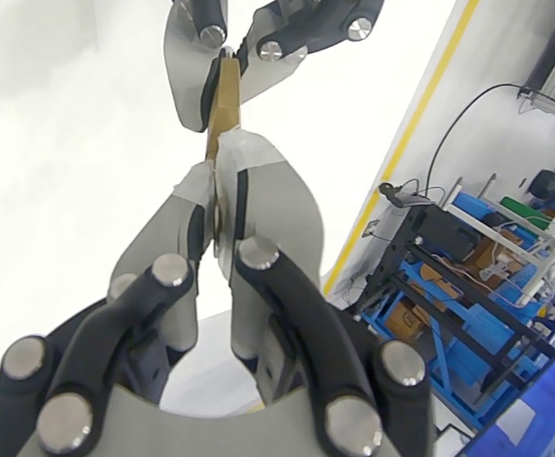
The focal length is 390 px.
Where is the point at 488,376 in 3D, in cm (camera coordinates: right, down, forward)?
(108.7, 75.9, 238.0)

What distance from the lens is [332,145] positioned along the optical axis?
0.515 meters

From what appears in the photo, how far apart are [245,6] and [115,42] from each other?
117 mm

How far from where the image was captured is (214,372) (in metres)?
2.495

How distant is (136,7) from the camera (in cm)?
25.2

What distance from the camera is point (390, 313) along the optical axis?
3.143 metres

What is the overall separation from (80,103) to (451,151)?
2791 millimetres

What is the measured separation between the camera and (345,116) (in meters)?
0.495

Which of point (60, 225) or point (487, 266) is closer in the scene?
point (60, 225)

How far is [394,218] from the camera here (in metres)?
2.653

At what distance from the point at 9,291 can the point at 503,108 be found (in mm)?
3249

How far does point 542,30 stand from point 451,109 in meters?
0.954

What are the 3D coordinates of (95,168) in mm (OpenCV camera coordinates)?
(-157, -51, 320)

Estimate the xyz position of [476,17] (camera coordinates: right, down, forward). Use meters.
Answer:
(0.987, -1.028, 1.950)

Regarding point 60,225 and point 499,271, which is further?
point 499,271

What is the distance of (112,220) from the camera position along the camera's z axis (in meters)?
0.370

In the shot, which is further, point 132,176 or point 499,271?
point 499,271

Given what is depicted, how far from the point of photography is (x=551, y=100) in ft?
9.363

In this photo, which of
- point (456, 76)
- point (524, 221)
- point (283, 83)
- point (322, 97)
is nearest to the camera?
point (283, 83)

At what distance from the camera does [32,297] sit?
37.3cm

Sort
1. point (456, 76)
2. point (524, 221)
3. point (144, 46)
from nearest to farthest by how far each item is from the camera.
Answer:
point (144, 46)
point (456, 76)
point (524, 221)

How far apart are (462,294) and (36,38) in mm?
3055

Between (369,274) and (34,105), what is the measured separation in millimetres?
2811
